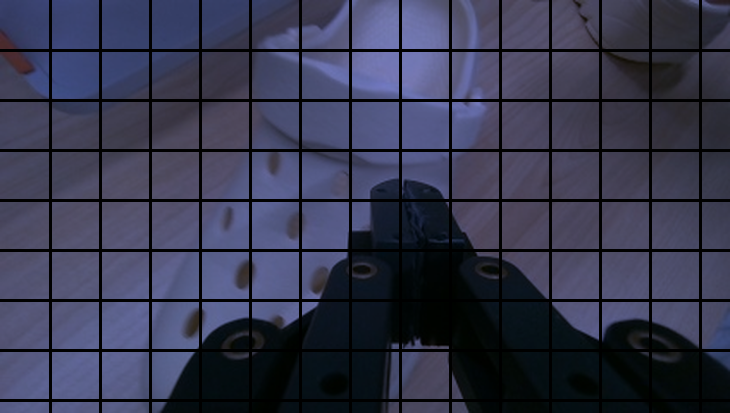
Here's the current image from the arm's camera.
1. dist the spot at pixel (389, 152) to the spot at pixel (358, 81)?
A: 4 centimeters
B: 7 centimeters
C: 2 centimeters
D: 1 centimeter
C
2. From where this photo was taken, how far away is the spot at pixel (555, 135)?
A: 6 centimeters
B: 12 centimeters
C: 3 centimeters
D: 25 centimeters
D
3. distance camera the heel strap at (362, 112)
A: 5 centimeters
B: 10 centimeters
B
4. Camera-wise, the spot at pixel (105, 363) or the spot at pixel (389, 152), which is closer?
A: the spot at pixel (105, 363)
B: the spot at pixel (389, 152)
B
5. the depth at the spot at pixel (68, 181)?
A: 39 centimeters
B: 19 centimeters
B
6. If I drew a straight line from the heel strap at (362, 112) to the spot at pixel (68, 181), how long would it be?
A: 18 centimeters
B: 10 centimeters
A
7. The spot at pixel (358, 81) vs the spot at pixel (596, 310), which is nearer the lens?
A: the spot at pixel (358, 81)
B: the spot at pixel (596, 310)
A
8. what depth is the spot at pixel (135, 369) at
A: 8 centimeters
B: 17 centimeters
B
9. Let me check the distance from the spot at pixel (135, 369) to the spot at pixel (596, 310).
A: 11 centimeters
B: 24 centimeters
B
